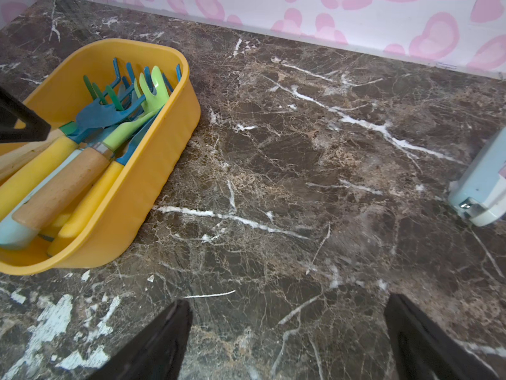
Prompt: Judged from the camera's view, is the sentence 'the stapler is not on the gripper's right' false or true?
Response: false

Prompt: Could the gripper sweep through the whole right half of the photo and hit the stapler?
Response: yes

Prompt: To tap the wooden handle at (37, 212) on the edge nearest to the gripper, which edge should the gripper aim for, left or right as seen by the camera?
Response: right

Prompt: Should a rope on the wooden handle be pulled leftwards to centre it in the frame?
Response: no

